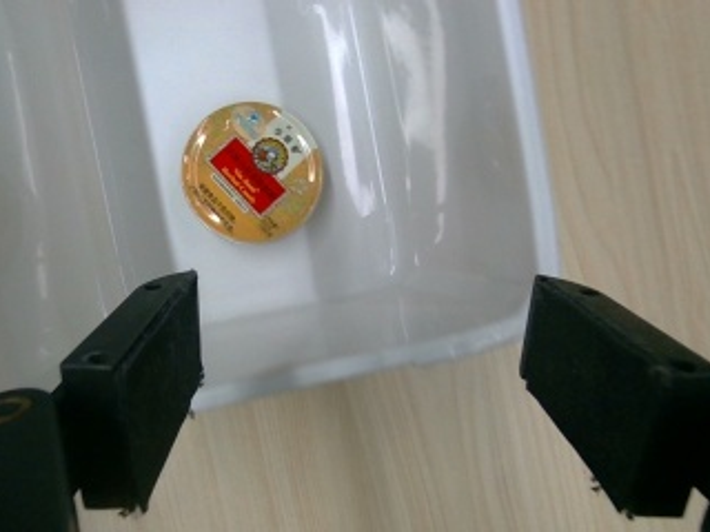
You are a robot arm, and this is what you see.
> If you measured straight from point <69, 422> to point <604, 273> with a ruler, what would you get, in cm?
The distance is about 31.6 centimetres.
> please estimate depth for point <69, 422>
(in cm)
It's 6.4 centimetres away.
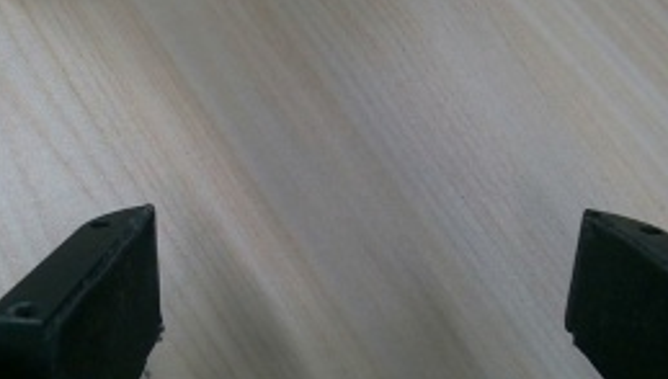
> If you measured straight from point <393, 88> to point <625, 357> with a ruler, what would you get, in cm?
The distance is about 8.0 centimetres.
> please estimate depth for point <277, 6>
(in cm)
It's 14.2 centimetres away.
